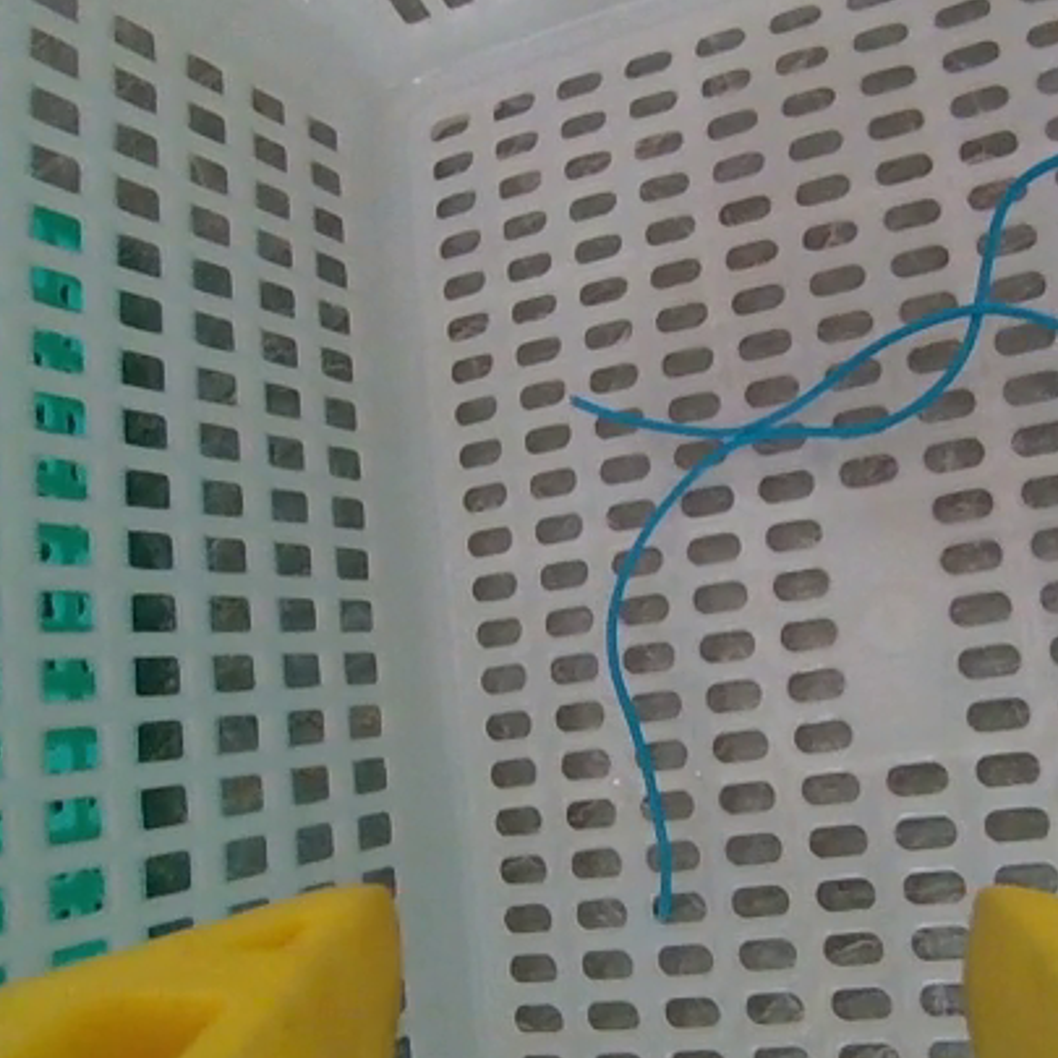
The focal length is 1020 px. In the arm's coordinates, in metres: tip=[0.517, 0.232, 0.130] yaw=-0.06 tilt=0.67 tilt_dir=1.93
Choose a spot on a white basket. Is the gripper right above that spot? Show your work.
White basket: at (638, 168)
Where the gripper would land: (846, 819)
Error right in the image ≈ -0.040 m
Error up in the image ≈ 0.131 m
Image right, in the arm's axes = (cos(yaw), sin(yaw)) = (cos(-0.06), sin(-0.06)) = (0.998, -0.060)
Image up, in the arm's axes = (-sin(yaw), cos(yaw)) = (0.060, 0.998)
Move = error right × image right + error up × image up = -0.040 × (0.998, -0.060) + 0.131 × (0.060, 0.998) = (-0.032, 0.133) m
New position = tip + move = (0.517, 0.232) + (-0.032, 0.133) = (0.485, 0.365) m
Distance to move = √((-0.032)² + 0.133²) = 0.137 m
Lined up (within 0.02 m)? 0.137 ≥ 0.02, so no
